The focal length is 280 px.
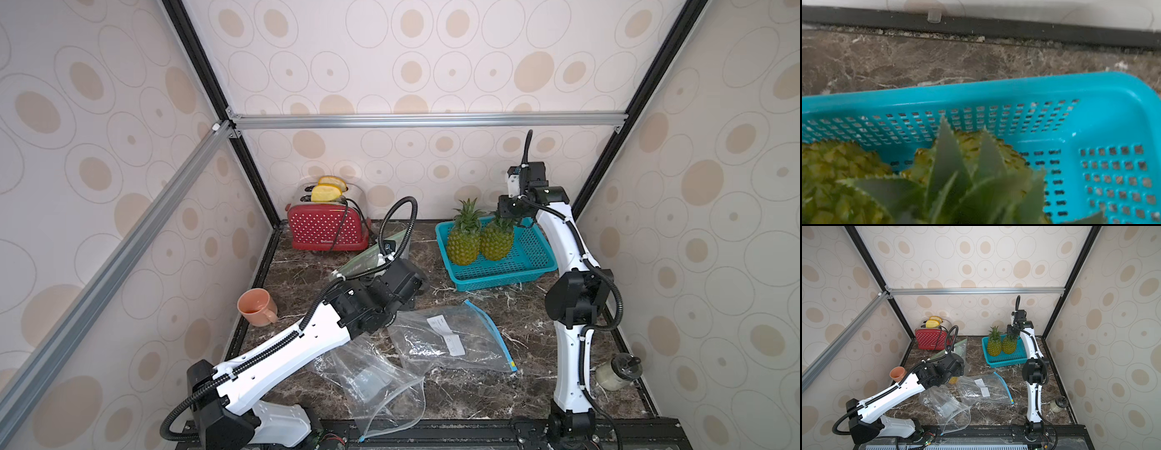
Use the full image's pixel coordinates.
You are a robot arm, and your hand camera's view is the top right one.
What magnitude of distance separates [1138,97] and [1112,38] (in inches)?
5.92

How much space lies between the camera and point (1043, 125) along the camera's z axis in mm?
271

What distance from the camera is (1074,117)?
0.843 feet

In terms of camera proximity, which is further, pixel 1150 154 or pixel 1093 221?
pixel 1150 154

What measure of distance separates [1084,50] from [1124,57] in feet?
0.141

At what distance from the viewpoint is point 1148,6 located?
1.006 feet

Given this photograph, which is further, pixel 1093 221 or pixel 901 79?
pixel 901 79

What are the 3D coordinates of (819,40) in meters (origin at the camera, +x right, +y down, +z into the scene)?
(-0.201, -0.083, 0.315)

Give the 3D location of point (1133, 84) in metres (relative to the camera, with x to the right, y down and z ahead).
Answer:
(0.111, -0.021, 0.218)

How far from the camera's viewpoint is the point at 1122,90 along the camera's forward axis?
21.8 centimetres

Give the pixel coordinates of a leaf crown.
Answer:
(945, 190)

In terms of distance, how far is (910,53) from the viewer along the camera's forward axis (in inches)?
12.51

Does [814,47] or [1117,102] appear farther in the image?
[814,47]

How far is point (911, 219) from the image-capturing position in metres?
0.091

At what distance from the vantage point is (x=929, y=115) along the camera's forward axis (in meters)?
0.228

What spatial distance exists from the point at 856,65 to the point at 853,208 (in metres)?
0.180

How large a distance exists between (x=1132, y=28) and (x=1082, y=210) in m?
0.208

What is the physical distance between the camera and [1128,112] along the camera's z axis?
0.225 m
